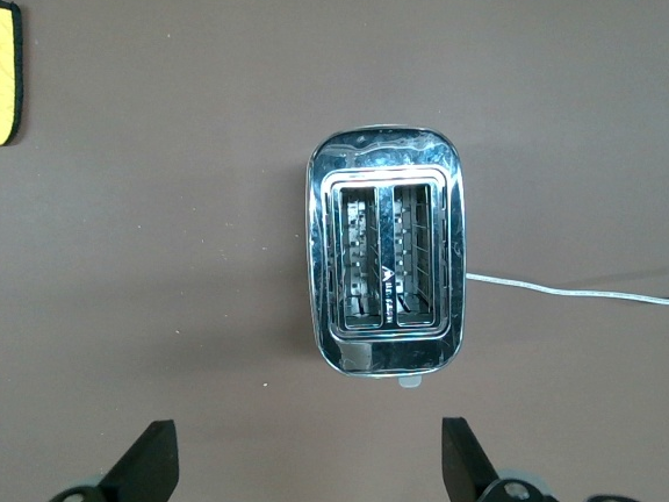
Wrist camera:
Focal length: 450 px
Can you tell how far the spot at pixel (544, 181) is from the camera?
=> 24 in
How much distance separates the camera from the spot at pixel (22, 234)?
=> 25 in
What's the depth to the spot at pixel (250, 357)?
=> 25 in
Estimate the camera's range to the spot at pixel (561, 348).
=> 24 in
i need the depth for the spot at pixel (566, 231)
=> 24 in
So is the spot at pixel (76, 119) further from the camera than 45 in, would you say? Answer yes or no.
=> no
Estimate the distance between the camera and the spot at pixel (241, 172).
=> 24 in
